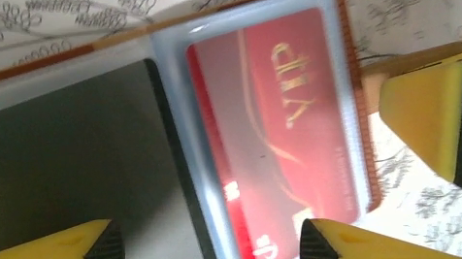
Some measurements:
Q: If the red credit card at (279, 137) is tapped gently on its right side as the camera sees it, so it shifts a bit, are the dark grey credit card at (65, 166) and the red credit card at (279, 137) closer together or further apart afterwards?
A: closer together
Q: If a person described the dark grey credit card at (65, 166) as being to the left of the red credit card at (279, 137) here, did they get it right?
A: yes
